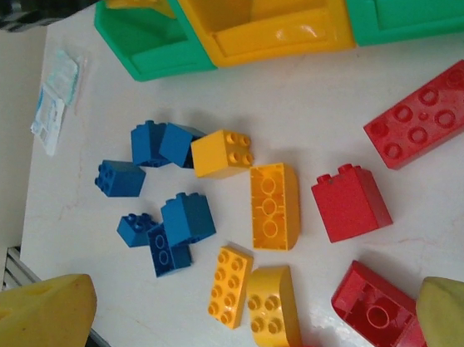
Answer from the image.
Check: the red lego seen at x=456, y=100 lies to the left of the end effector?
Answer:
nope
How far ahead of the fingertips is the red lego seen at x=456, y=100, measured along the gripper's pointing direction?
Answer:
approx. 0.107m
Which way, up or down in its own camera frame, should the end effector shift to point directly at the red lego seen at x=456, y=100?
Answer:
up
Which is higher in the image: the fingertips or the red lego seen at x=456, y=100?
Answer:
the red lego seen at x=456, y=100
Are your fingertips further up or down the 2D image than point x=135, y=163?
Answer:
down
